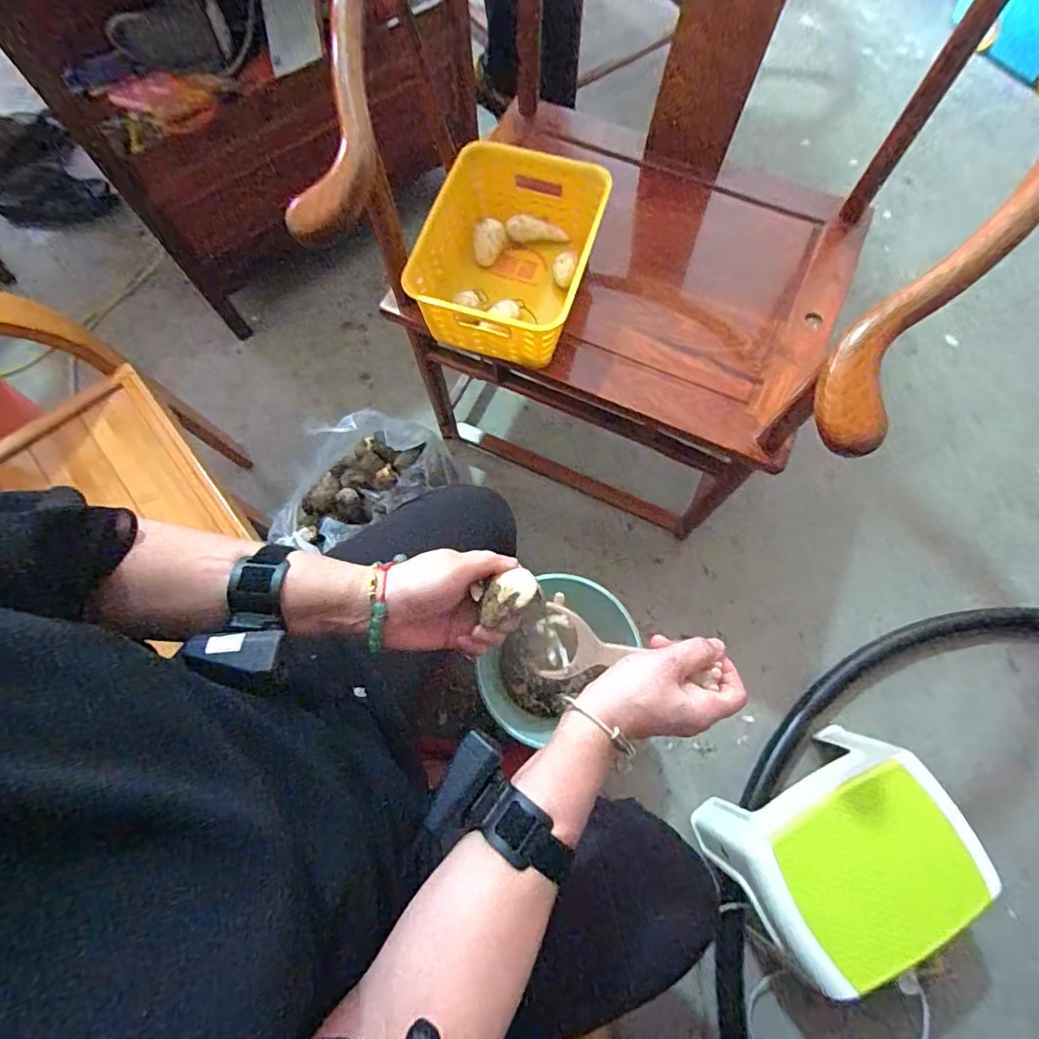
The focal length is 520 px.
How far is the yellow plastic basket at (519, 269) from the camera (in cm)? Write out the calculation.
Edge pixels: (531, 149), (463, 351)
Physical size ≈ 27.3 cm
Size in the image = sqrt((531 - 463)^2 + (351 - 149)^2) = 213 px
Distance from the camera = focal length * physical size / size in the image = 520 * 27.3 / 213 = 66.6 cm
